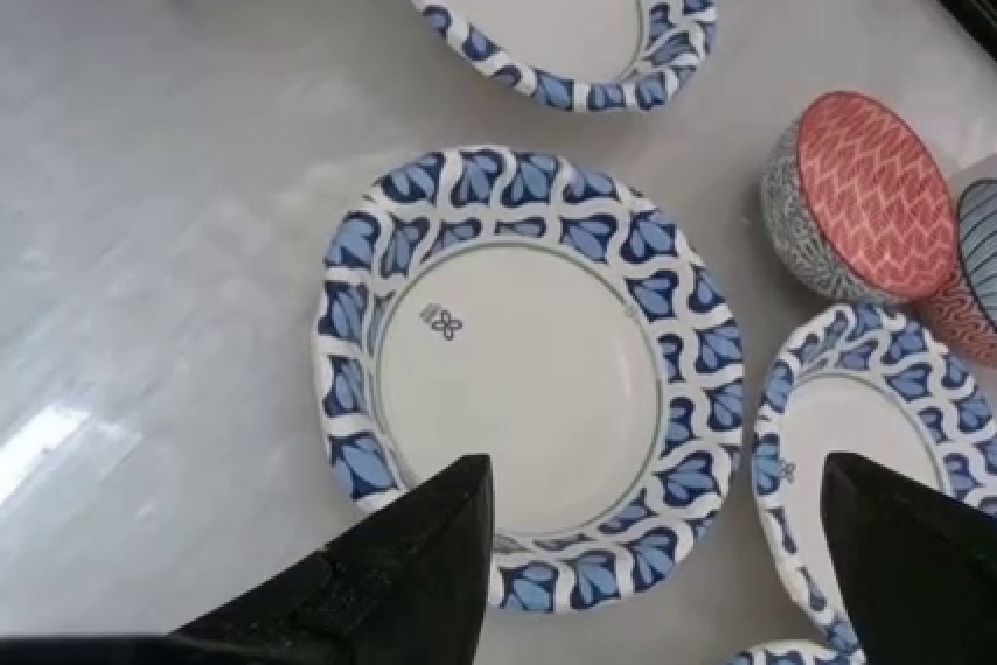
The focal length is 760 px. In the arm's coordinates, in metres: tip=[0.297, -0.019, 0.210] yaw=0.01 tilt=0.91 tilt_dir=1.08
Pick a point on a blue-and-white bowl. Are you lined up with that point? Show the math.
Blue-and-white bowl: pixel (575, 12)
Going straight down, the gripper lands at: (321, 611)
Gap right in the image ≈ 0.081 m
Gap up in the image ≈ 0.307 m
Image right, in the arm's axes = (cos(yaw), sin(yaw)) = (cos(0.01), sin(0.01)) = (1.000, 0.010)
Image up, in the arm's axes = (-sin(yaw), cos(yaw)) = (-0.010, 1.000)
Move = gap right × image right + gap up × image up = 0.081 × (1.000, 0.010) + 0.307 × (-0.010, 1.000) = (0.078, 0.308) m
Goal = tip + move = (0.297, -0.019) + (0.078, 0.308) = (0.375, 0.289) m
Distance to move = √(0.078² + 0.308²) = 0.318 m
Lined up (within 0.02 m)? 0.318 ≥ 0.02, so no
